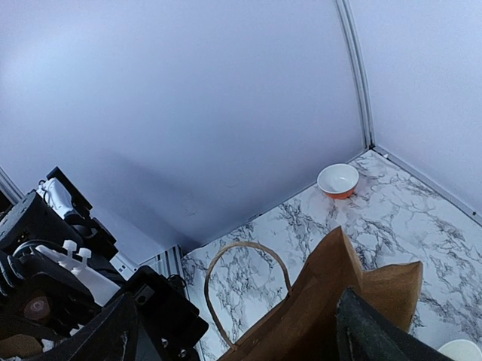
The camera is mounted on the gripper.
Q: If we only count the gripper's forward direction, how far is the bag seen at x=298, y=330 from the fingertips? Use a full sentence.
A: For the fingertips to be even with the bag seen at x=298, y=330, the arm must advance 0.105 m.
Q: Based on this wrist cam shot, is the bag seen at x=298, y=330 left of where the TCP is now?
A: nope
